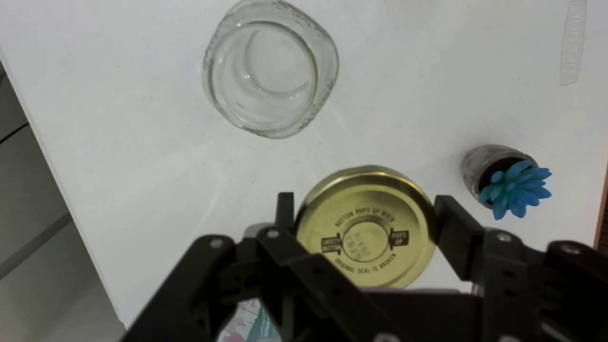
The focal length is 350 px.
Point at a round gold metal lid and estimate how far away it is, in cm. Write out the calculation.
Location: (364, 219)
Opposite edges: (316, 185), (427, 264)
Apparent size = √((427 - 316)² + (264 - 185)²) = 136 px
Real size ≈ 6.2 cm
Distance = focal length · real size / apparent size = 350 · 6.2 / 136 = 16.0 cm
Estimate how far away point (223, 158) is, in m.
0.390
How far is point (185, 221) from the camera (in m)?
0.422
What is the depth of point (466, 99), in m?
0.361
